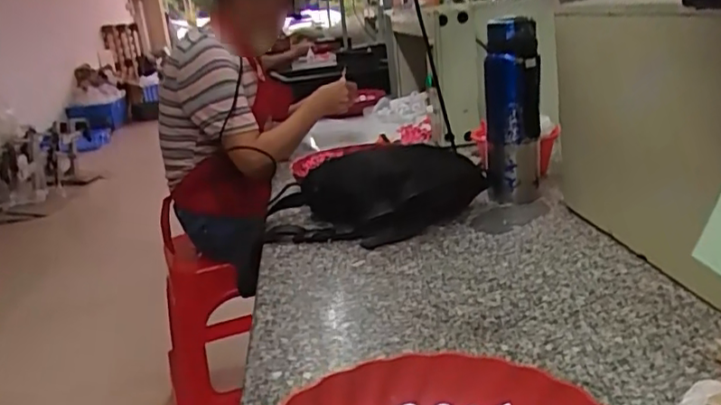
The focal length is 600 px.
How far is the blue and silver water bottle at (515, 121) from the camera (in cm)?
86.9
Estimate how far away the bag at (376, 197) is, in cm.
86.3
